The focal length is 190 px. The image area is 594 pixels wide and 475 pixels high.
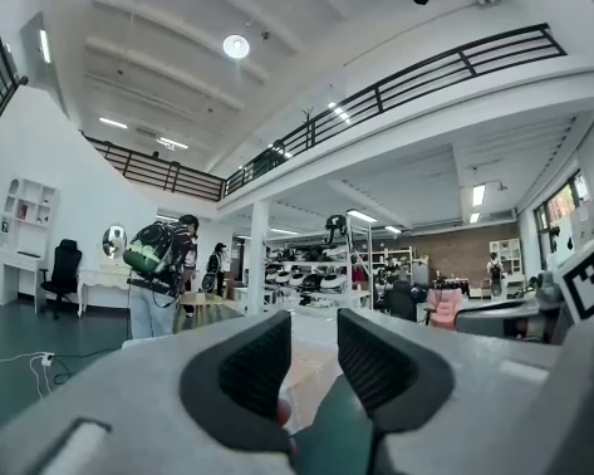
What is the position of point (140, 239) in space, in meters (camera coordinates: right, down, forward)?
(-1.224, 0.036, 1.276)

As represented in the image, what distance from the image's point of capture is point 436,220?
5.625 metres

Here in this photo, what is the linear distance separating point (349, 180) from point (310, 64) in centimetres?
305.3

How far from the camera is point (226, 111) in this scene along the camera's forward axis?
5683 millimetres

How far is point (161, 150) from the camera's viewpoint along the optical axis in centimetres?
681.2

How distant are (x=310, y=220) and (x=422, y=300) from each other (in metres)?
4.604

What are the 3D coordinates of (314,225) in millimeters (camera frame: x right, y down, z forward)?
(628, -428, 6763)

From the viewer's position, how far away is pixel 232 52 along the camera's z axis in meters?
2.600

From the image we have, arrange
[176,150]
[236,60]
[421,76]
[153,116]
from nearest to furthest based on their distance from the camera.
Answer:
[421,76] < [236,60] < [153,116] < [176,150]

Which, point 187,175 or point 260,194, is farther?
point 187,175

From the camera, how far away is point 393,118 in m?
1.680

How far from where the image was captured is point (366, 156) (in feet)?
6.634

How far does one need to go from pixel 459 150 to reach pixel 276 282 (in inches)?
133.15

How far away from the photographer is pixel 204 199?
17.639 feet

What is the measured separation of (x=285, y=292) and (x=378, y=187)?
8.679 ft

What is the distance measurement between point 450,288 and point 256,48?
720.2 centimetres

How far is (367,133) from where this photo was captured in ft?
6.354

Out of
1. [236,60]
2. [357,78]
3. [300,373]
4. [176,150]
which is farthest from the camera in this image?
[176,150]

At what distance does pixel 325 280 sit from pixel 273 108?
174.74 inches

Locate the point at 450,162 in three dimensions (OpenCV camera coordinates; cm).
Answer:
(238.9, -114.7, 227.2)

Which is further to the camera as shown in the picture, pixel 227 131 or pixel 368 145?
pixel 227 131

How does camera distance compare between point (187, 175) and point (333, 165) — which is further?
point (187, 175)

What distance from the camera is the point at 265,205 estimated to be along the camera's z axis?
3828mm
